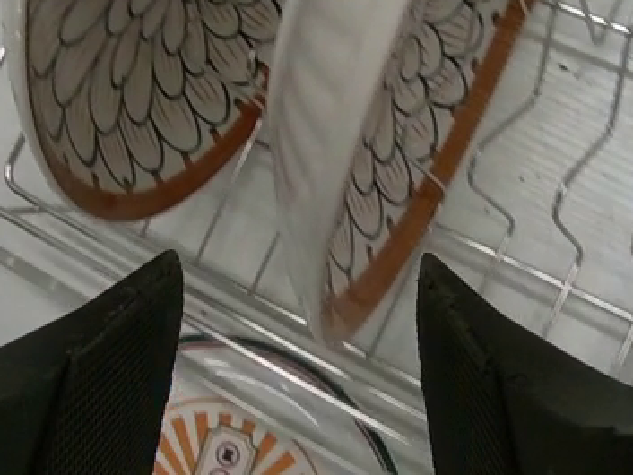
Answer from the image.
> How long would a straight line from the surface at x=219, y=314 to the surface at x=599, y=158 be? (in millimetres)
191
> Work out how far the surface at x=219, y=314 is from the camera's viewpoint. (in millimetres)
345
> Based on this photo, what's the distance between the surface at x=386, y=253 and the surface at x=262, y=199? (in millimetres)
93
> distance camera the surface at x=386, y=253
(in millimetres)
271
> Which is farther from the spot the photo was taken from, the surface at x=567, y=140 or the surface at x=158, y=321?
surface at x=567, y=140
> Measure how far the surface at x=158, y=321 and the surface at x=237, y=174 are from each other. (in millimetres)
227
